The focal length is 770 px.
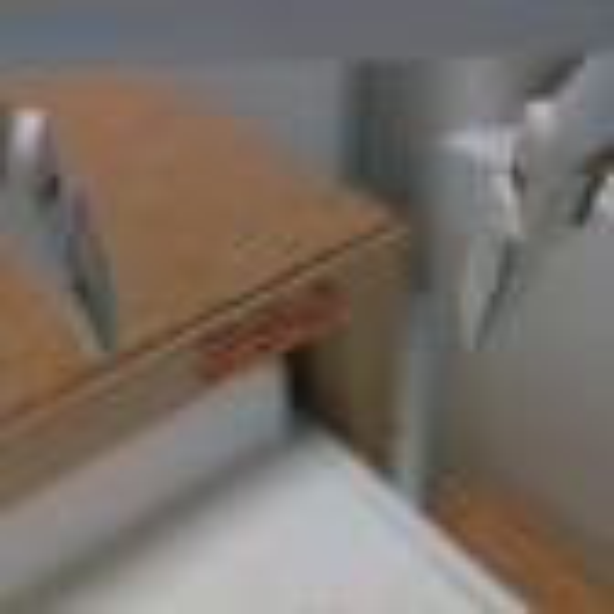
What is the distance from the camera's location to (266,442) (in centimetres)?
40.5

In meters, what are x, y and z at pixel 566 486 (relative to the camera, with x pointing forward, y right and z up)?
(0.435, 0.142, -0.100)

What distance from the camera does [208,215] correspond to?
0.381m

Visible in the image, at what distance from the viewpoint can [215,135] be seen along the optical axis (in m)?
0.453

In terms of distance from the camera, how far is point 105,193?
40.6 cm

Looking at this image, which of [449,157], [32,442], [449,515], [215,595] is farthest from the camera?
[449,515]

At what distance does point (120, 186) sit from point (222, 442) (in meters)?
0.147

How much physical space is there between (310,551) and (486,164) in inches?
8.14

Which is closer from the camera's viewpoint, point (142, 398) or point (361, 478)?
point (142, 398)

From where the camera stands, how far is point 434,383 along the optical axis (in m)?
0.503

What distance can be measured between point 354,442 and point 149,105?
0.249 meters

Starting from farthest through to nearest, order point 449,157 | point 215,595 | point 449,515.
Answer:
point 449,515 > point 449,157 > point 215,595

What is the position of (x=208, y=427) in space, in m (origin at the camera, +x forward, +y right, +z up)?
(0.373, -0.051, -0.058)

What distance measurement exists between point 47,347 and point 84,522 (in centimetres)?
9.4

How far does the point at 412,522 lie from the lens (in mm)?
365

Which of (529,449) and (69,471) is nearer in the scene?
(69,471)

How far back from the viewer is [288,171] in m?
0.412

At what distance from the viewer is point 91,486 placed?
344 millimetres

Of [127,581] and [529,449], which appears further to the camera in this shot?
[529,449]

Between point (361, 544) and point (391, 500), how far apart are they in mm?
29

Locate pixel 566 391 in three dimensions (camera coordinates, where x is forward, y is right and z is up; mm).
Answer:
(408, 133, -44)

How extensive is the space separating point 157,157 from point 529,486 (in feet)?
0.955

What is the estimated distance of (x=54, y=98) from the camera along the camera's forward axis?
0.510 m
